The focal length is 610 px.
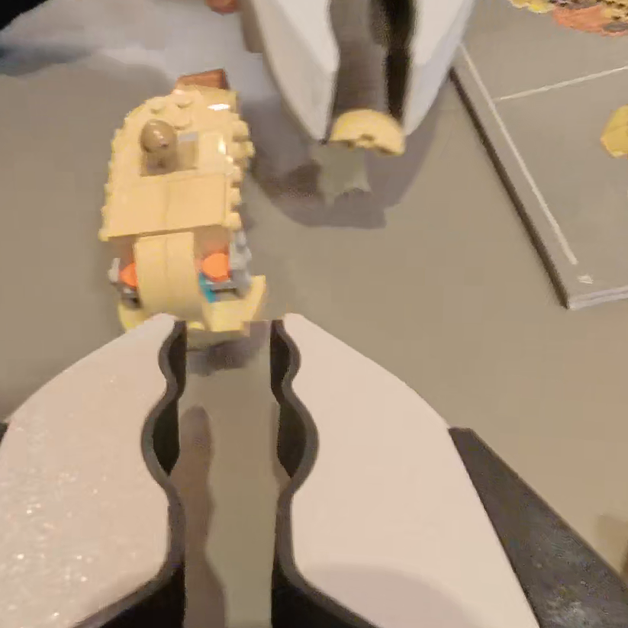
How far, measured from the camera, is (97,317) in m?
0.215

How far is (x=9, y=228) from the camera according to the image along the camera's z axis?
249mm

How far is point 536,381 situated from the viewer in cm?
18.4

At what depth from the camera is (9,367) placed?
0.206 metres

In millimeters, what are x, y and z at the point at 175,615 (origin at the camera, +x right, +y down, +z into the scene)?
(-17, 37, 70)

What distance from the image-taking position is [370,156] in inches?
9.72

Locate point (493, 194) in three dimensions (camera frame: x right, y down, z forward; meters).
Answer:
(0.060, -0.039, 0.228)

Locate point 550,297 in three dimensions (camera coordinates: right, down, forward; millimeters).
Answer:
(70, -3, 200)

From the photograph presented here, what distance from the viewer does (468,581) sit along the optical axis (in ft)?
0.238

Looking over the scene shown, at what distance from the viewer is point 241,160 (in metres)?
0.183

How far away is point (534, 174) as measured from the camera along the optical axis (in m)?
0.227

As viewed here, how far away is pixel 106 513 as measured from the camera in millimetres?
74
